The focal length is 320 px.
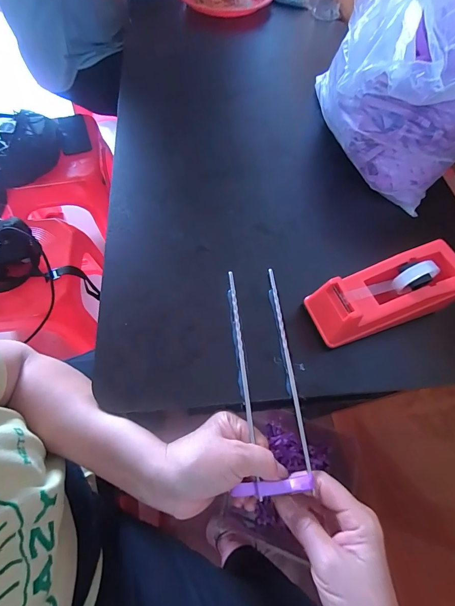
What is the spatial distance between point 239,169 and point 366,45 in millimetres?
218

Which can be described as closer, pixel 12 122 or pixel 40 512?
pixel 40 512

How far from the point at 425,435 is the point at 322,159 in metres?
0.539

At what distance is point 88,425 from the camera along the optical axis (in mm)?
298

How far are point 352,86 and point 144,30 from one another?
0.834 m

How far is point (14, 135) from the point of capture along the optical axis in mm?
766

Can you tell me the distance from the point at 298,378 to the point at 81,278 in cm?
58.5

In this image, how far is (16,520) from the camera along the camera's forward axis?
9.13 inches

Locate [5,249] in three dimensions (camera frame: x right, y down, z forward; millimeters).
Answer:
(-454, -112, 611)

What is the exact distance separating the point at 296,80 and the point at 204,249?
0.498m

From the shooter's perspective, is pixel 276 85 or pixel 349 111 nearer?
pixel 349 111

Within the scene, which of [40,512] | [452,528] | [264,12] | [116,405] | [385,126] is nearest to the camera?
[40,512]

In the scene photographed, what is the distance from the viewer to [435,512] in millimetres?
652

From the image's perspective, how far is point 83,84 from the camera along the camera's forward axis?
36.11 inches

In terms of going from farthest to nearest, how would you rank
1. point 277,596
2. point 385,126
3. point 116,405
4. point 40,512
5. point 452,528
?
point 452,528 → point 277,596 → point 385,126 → point 116,405 → point 40,512

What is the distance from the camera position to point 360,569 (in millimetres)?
266

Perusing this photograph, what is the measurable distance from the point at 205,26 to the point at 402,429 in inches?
43.97

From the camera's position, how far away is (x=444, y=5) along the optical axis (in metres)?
0.300

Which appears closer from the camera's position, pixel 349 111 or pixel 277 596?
pixel 349 111

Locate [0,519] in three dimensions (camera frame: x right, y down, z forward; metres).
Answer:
(-0.154, 0.144, 0.222)

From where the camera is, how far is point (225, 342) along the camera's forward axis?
344 millimetres

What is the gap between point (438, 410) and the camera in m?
0.604

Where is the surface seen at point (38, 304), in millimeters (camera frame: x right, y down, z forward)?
(-407, -1, 658)
